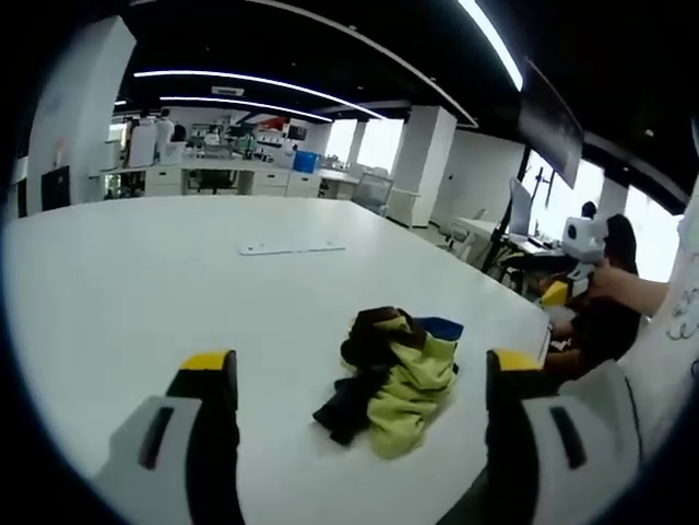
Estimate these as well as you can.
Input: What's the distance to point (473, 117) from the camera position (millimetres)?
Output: 3745 millimetres
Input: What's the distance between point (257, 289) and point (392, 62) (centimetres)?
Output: 384 centimetres
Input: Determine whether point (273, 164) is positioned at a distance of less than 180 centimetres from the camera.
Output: no
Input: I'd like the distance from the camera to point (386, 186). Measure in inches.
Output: 111 inches
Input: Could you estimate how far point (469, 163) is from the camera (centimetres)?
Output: 452 centimetres
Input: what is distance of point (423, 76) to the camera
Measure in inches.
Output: 101 inches
